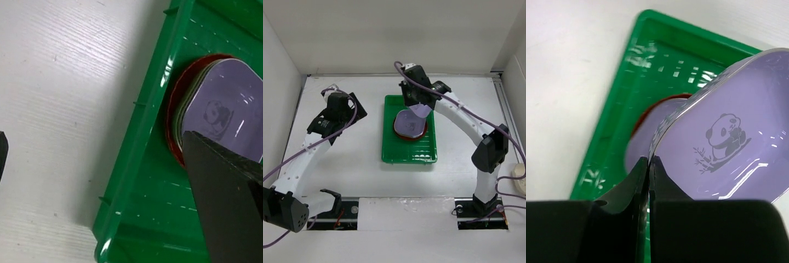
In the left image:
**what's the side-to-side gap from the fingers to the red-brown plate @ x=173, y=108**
91 millimeters right

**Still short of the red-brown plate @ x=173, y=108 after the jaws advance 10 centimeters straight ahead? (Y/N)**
Y

